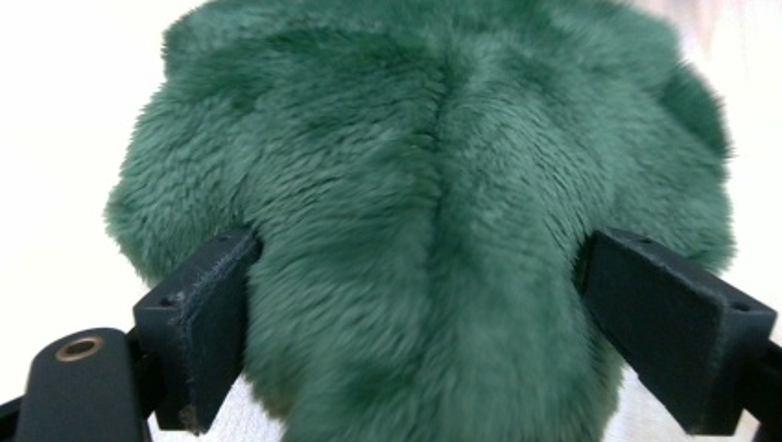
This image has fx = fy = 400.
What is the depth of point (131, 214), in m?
0.10
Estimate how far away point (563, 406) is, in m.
0.07
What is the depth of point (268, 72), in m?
0.10
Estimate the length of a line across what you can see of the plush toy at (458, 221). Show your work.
Actual size ≈ 15.1 cm
Edges: (107, 221), (729, 221)
Apparent size = 729 - 107 = 622 px
